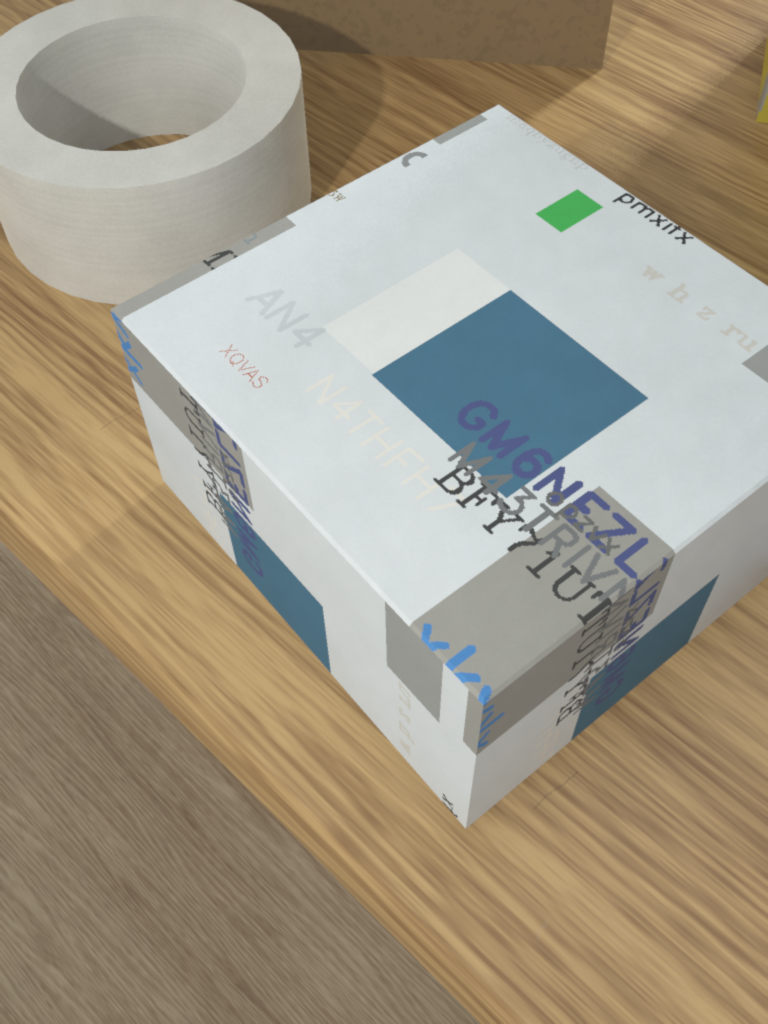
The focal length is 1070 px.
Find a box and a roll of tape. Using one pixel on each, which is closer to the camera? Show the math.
Box: pixel (471, 440), depth: about 23.4 cm
Roll of tape: pixel (134, 93), depth: about 39.8 cm
Comparison: 23.4 < 39.8
Closer: box
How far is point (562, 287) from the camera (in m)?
0.26
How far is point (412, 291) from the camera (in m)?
0.26
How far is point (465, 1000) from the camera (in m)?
0.25
